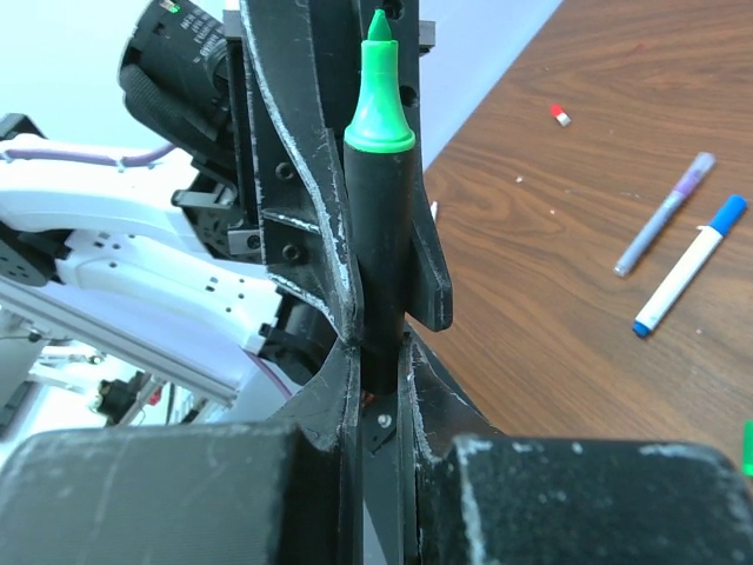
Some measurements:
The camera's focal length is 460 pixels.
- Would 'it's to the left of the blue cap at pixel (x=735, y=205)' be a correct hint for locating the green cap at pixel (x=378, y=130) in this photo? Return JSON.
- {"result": "yes"}
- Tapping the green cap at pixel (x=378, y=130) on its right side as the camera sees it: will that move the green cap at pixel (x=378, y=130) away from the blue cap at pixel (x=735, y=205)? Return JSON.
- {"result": "yes"}
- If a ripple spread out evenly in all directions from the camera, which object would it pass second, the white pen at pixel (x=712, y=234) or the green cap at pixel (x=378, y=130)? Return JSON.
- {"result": "the white pen"}
